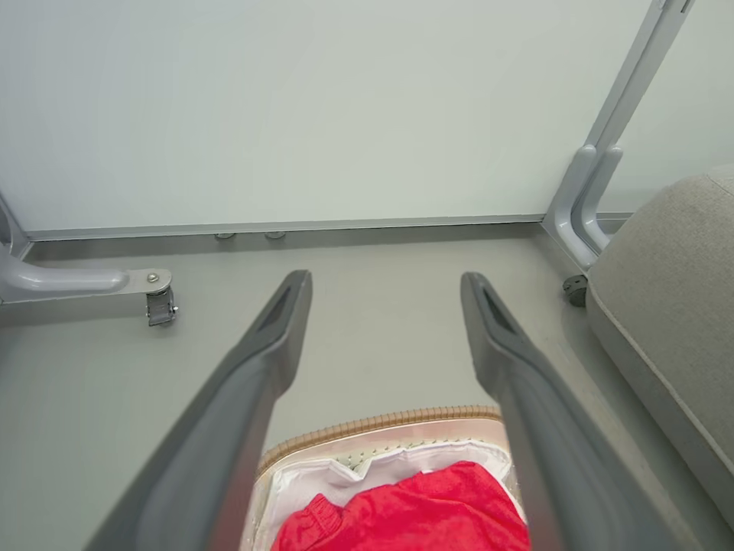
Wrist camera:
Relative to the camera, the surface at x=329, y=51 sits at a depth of 47.7cm.
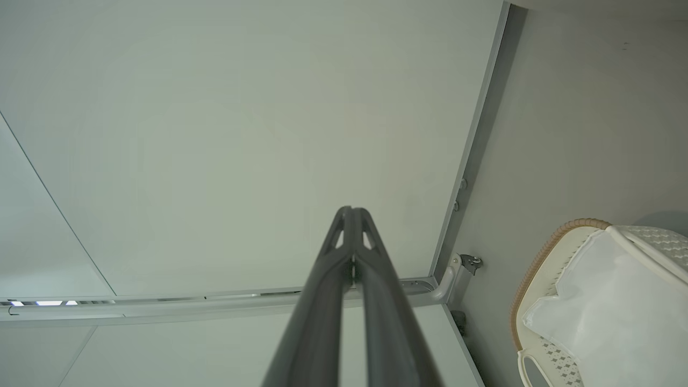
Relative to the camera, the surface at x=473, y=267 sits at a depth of 77.3cm.
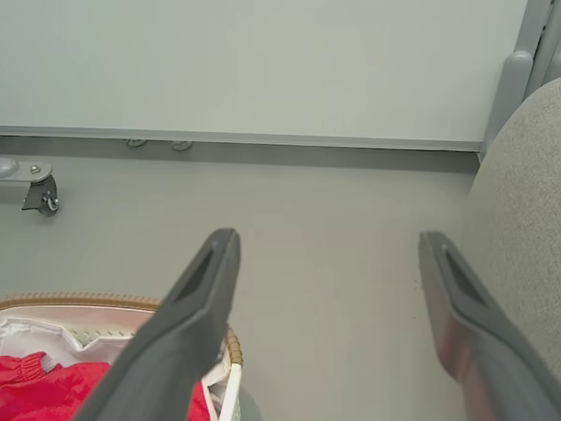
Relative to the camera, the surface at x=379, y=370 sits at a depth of 53.8cm.
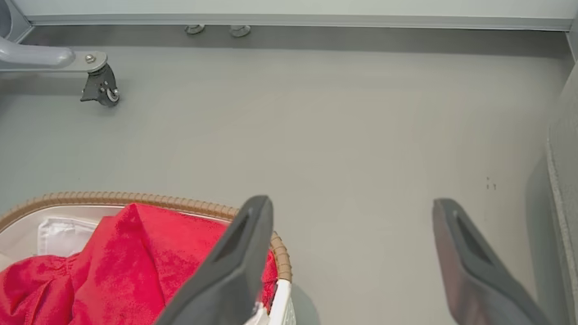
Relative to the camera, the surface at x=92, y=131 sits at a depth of 68.7cm.
